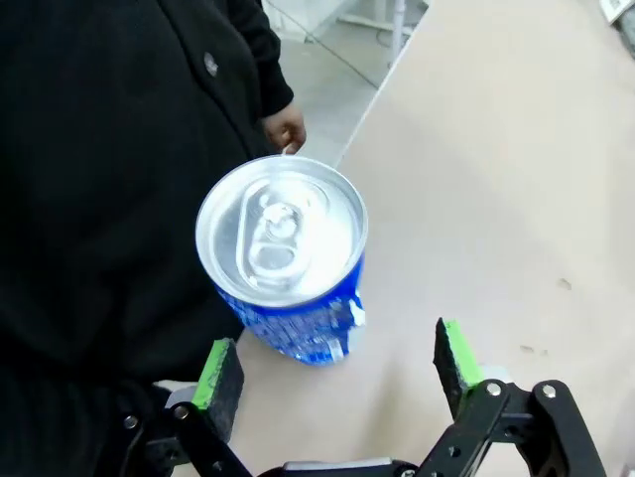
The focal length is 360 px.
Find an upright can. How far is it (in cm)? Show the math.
Position in the image: (283, 259)
Opposite edges: (199, 256), (363, 262)
Apparent size = √((363 − 199)² + (262 − 256)²) = 164 px
True size ≈ 4.8 cm
Distance from the camera = focal length × true size ÷ apparent size = 360 × 4.8 ÷ 164 = 10.5 cm
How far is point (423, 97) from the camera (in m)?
0.30
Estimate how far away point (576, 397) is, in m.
0.18
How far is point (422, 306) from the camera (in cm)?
21.8
